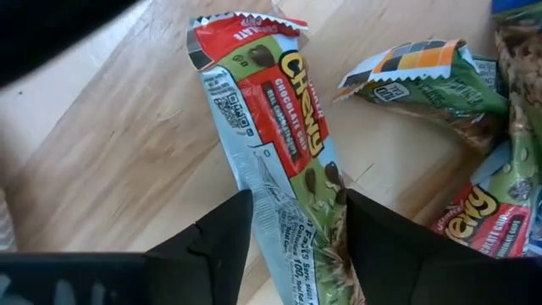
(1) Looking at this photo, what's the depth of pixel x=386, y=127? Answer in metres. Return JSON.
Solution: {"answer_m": 0.105}
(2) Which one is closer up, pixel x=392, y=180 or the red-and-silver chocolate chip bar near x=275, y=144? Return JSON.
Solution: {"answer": "red-and-silver chocolate chip bar near x=275, y=144"}
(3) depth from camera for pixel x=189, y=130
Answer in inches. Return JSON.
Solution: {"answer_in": 3.7}
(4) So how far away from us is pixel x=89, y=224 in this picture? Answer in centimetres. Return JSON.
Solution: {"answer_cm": 9.8}
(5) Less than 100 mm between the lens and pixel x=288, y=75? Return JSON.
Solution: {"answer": true}
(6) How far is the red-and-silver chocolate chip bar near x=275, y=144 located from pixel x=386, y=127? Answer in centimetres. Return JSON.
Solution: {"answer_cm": 4.8}
